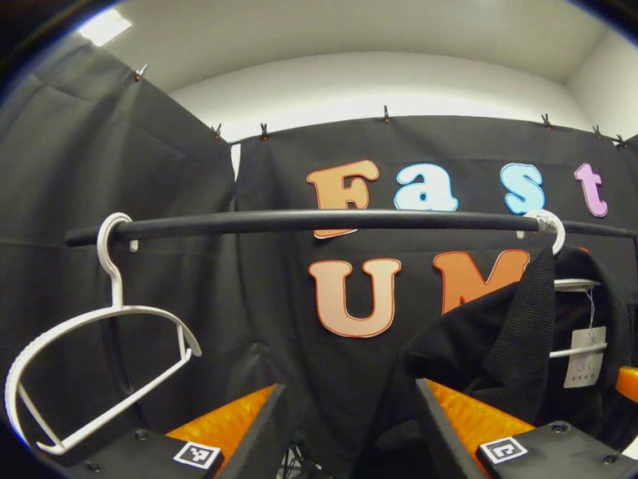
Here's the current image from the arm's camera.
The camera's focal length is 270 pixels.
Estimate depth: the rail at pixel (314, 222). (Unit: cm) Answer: 19.9 cm
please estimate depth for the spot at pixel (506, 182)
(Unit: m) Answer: 0.841 m
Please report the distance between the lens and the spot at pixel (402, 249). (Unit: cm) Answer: 87.1 cm
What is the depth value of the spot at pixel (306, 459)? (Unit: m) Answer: 0.798 m
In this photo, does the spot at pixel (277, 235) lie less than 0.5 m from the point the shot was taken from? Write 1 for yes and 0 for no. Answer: 0
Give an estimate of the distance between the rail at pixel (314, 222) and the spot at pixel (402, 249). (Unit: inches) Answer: 28.8 in
